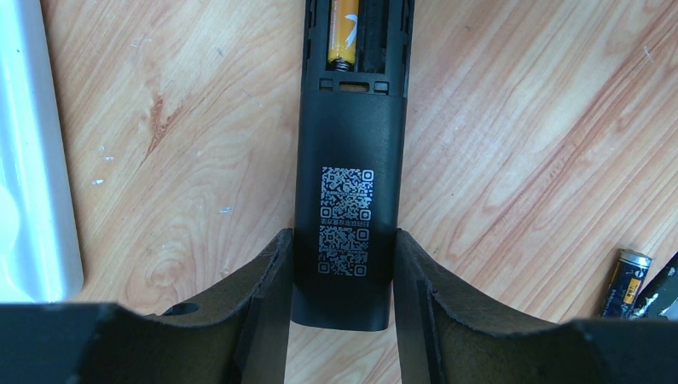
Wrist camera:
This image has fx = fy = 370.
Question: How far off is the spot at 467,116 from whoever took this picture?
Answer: approx. 144 mm

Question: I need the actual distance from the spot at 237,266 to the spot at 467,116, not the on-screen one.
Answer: approx. 113 mm

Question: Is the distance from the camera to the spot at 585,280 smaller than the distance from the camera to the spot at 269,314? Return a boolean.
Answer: false

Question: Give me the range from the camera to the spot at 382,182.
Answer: approx. 133 mm

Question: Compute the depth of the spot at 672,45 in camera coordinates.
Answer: approx. 138 mm

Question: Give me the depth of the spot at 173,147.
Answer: approx. 151 mm

